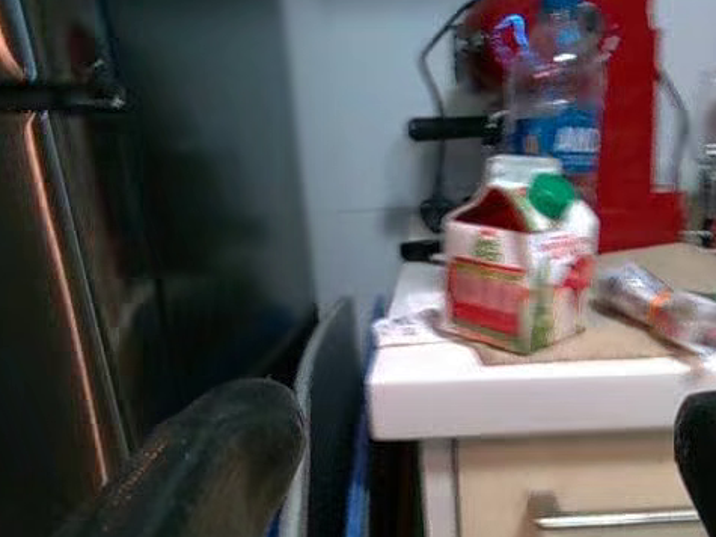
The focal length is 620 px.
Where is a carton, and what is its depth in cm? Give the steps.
Pixel: (517, 264)
Edge pixels: (513, 350), (525, 158)
Size in pixels = sqrt((525 - 513)^2 + (350 - 158)^2) = 192 px
Real size: about 11.2 cm
Depth = focal length * real size / size in pixels = 620 * 11.2 / 192 = 36.2 cm
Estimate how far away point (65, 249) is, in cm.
28.5
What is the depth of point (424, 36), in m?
0.783
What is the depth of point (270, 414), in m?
0.087
